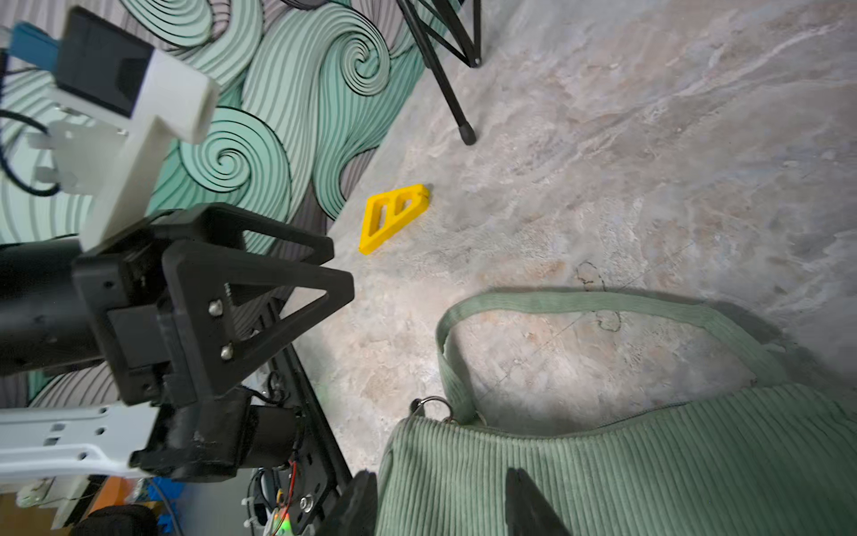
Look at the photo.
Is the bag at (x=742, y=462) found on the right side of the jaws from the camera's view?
Yes
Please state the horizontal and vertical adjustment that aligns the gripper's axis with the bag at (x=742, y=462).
The gripper should go 13.8 cm to the right and 4.8 cm down.
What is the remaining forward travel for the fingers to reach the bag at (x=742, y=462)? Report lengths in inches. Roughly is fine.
1 inch.
